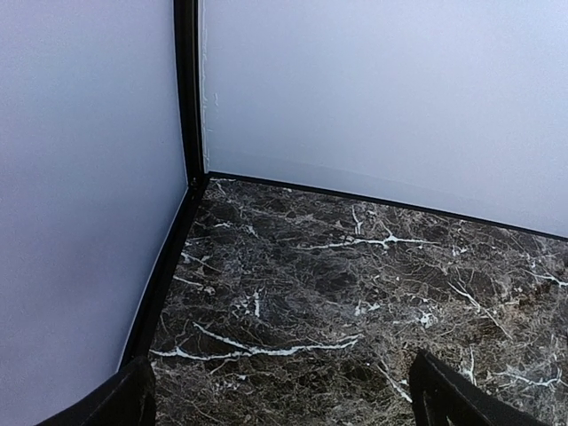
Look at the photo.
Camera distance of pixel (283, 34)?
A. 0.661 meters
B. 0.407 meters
B
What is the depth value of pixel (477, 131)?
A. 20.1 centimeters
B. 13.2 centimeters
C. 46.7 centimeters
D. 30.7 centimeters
C
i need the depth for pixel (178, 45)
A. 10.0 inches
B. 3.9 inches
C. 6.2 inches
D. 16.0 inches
D
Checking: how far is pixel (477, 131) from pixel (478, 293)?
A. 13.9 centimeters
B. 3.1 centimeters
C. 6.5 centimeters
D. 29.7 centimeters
D
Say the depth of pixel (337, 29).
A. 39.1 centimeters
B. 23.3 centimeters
A
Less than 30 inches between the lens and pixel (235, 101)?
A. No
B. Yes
B
